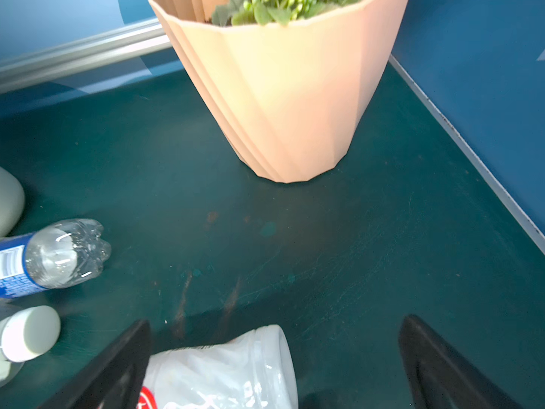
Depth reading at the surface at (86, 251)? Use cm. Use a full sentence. Looking through the camera, the surface at (86, 251) is about 24.6 centimeters away.
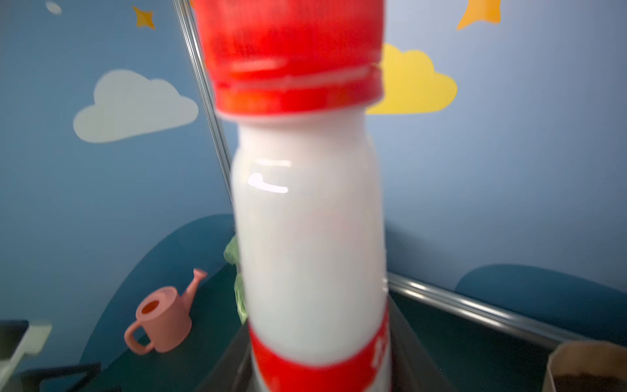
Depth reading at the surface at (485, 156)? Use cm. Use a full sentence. Looking through the camera, the surface at (485, 156) is about 40.8 centimeters away.
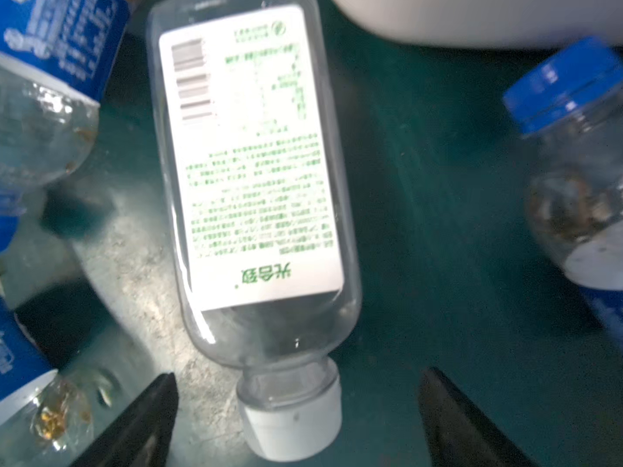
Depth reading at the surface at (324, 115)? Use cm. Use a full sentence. Looking through the camera, the surface at (324, 115) is about 9.8 centimeters away.
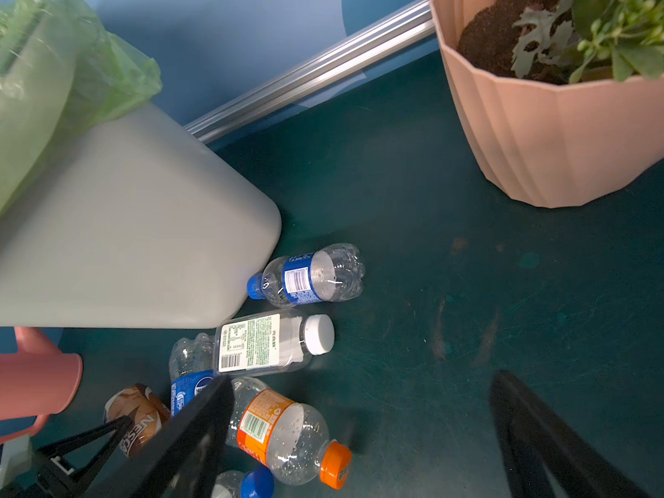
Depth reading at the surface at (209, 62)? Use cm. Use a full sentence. Looking through the camera, the surface at (209, 62) is about 42.3 centimeters away.
